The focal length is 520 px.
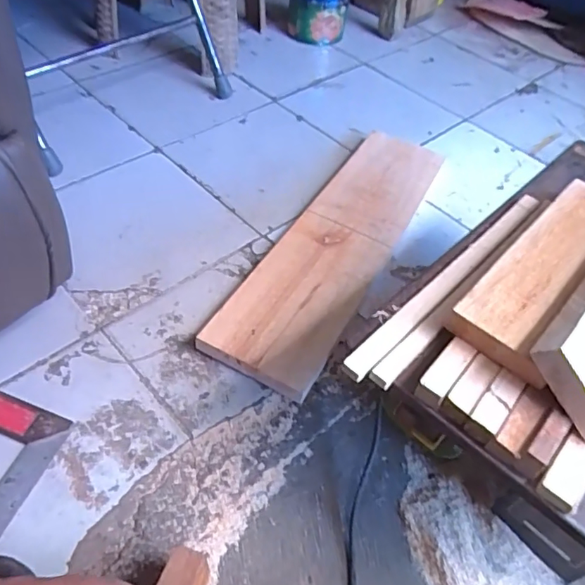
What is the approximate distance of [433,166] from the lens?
3.168 feet

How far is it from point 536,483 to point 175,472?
38.7 centimetres

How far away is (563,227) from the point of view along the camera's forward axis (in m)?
0.501

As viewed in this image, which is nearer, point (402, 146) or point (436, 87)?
point (402, 146)

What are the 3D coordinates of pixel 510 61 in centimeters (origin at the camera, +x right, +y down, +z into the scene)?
(56.8, -60.4, 136.2)

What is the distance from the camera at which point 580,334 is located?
1.250ft

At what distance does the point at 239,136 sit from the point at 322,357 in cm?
54.4

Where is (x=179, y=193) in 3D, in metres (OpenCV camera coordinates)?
(-0.197, -0.173, 0.902)

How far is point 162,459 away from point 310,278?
1.046ft

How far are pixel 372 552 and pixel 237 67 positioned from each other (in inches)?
40.51

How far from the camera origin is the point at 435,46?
1394 mm

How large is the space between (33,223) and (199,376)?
0.892ft

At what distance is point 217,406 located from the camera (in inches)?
25.67

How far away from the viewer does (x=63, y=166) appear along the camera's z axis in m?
0.889

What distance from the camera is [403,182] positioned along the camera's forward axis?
932 mm

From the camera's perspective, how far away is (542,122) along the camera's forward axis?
1.182 metres

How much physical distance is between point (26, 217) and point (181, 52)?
0.828 metres

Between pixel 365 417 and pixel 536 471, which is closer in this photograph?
pixel 536 471

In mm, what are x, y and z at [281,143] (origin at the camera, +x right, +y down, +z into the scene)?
(-21, -295, 1021)

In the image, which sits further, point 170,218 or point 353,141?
point 353,141

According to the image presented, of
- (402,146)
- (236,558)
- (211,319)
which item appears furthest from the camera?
(402,146)

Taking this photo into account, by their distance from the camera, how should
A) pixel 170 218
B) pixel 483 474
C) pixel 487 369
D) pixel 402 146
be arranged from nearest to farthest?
pixel 487 369 < pixel 483 474 < pixel 170 218 < pixel 402 146

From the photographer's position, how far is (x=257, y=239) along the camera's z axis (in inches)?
33.41
